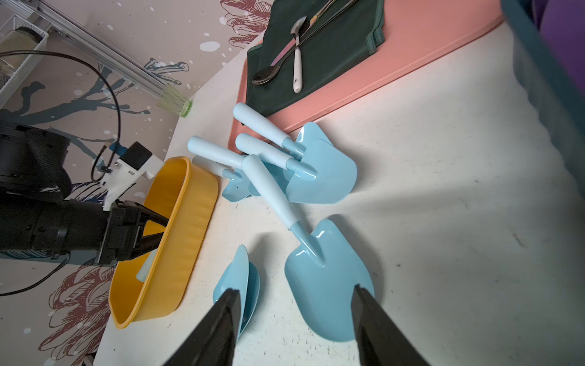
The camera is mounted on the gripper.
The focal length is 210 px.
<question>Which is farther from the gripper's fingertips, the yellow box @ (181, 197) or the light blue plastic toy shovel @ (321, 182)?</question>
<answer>the yellow box</answer>
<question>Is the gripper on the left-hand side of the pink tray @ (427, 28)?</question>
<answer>yes</answer>
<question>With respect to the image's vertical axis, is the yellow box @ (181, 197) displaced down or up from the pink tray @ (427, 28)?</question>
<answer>down</answer>
